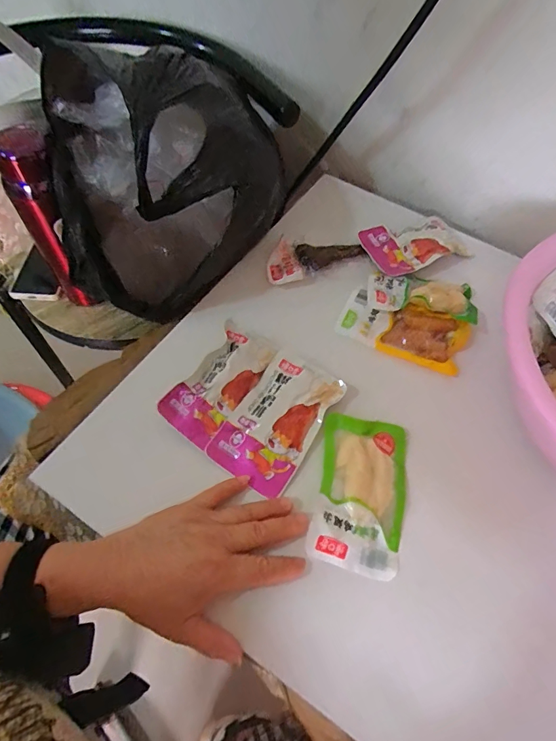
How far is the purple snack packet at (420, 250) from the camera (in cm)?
53.0
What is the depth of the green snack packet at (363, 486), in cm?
37.7
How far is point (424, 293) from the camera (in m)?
0.474
